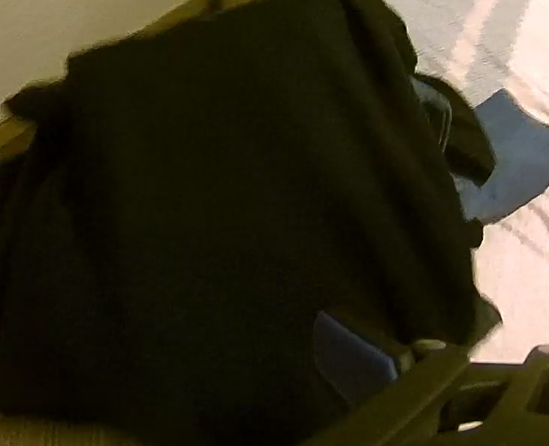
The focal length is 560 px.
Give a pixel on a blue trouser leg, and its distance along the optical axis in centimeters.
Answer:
[520,155], 64.6 centimeters

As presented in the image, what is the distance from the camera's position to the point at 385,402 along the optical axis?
0.272 feet

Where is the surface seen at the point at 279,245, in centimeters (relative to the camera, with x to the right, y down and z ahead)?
(0.2, 1.0, 24.4)

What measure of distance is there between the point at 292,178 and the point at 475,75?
628 mm

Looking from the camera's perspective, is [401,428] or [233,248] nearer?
[401,428]

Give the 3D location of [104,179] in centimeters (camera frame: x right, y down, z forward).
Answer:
(-7.8, -2.0, 24.7)

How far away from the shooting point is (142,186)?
0.245m

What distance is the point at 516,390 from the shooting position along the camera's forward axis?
8.6 cm

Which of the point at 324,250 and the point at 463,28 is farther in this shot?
the point at 463,28

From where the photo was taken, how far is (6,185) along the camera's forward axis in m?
0.378

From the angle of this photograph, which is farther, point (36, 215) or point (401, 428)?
point (36, 215)

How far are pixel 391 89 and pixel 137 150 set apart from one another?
5.41 inches

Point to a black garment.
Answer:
(219, 177)

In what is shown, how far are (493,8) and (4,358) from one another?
99.0cm

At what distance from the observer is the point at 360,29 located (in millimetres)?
310

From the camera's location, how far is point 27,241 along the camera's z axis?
26.5 centimetres

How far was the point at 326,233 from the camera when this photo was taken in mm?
249

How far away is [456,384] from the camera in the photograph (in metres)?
0.091

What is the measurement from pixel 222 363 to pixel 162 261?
50mm
